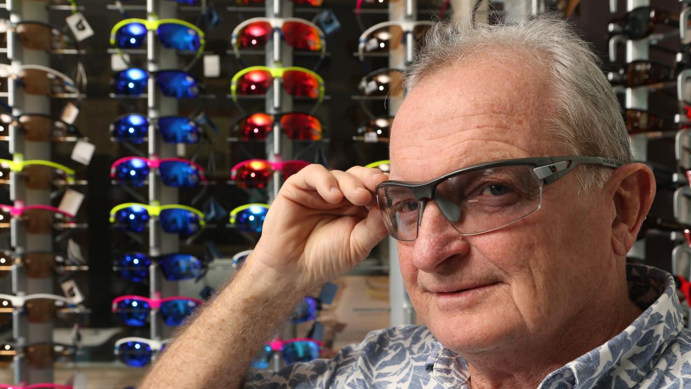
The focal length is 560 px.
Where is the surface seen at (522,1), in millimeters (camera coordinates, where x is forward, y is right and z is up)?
(2279, 718, 782)

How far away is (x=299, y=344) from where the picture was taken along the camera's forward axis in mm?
2326

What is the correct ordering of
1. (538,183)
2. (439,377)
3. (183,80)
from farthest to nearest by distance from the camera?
(183,80)
(439,377)
(538,183)

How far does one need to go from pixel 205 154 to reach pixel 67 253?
80 cm

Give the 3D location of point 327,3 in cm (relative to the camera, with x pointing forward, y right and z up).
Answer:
(267, -9, 90)

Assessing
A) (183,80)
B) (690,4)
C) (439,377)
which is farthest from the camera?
(183,80)

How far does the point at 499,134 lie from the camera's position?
36.0 inches

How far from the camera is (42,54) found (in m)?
2.52

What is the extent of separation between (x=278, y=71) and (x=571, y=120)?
5.15ft

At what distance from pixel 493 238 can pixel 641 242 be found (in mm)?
1480

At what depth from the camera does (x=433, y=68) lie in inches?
40.8

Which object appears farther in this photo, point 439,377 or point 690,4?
point 690,4

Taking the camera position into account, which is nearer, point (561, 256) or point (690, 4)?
point (561, 256)

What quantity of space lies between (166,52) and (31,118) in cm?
64

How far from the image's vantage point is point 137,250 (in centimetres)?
278

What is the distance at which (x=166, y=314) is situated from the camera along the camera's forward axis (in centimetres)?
240

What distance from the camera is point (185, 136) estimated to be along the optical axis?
93.4 inches

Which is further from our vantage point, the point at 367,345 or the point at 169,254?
the point at 169,254

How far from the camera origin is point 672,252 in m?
2.04

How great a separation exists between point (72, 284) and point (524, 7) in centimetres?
229

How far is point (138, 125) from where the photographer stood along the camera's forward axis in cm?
239

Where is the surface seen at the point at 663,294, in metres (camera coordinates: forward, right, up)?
(0.99, 0.56, -0.18)

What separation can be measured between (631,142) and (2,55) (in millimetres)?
2904
